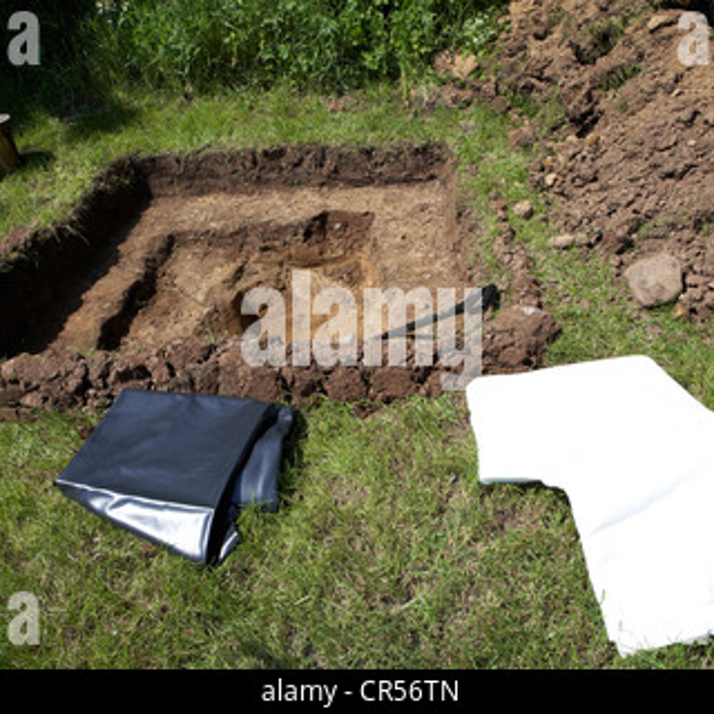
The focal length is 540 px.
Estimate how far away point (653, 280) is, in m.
2.884
